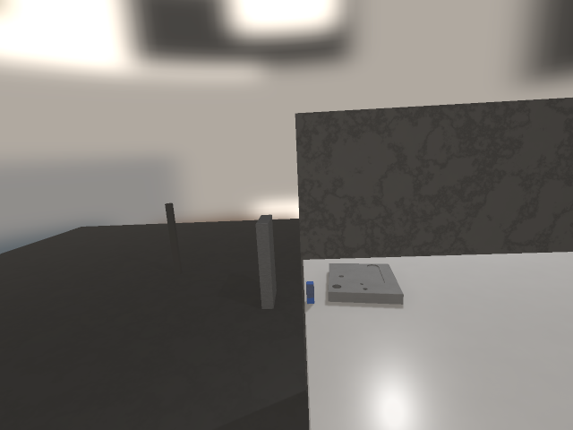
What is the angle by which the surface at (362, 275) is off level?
0 deg

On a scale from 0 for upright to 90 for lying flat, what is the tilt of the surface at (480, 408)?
90 deg

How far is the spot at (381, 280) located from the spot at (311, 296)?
19.8 centimeters

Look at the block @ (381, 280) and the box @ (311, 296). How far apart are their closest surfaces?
3.4 centimeters

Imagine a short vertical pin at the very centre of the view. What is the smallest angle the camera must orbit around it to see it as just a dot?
78 deg

